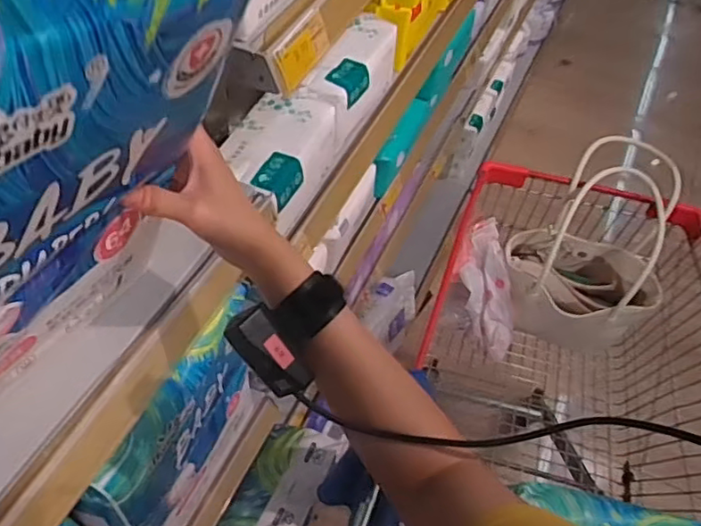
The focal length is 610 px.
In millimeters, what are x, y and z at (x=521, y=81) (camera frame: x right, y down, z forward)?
(584, -618, 2156)

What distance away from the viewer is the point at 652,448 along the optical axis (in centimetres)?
103.0

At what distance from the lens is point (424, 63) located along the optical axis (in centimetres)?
108.1

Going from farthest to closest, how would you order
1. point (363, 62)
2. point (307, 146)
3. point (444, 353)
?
point (444, 353)
point (363, 62)
point (307, 146)

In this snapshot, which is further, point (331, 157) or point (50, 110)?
point (331, 157)

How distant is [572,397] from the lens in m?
1.191

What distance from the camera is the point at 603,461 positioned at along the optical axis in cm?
112.4

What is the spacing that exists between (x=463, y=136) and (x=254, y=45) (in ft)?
4.485

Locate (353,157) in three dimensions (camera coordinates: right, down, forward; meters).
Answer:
(0.004, -0.150, 0.889)

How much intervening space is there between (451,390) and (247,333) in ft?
2.978

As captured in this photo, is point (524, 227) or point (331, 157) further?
point (524, 227)

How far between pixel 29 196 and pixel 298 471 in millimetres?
842

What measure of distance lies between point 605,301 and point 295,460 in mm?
636

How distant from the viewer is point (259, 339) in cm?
41.9

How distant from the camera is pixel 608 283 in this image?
3.739ft

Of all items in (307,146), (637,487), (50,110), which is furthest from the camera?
(637,487)

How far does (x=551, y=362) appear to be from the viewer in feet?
3.965

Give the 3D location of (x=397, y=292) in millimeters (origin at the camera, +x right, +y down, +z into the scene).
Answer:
(112, 72, 1465)

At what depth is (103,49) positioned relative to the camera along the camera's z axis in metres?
0.223

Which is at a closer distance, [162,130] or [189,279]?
[162,130]

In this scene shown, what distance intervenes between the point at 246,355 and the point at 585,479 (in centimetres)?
95.2

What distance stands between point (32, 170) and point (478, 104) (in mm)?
1771

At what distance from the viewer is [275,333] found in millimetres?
427
